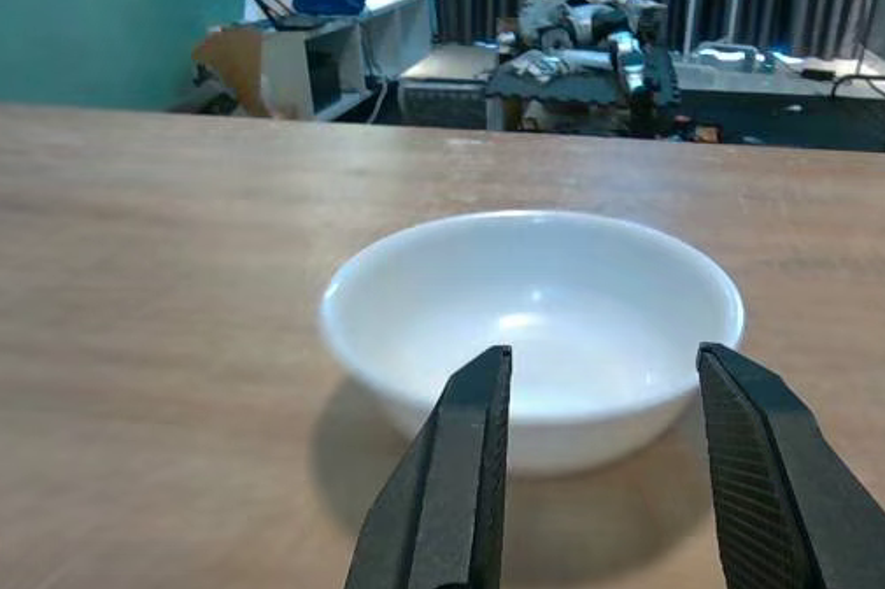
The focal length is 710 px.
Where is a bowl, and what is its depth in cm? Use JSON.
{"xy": [603, 305], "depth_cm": 31.1}
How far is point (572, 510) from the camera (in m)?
0.214
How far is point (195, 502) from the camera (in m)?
0.220
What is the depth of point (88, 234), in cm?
41.3
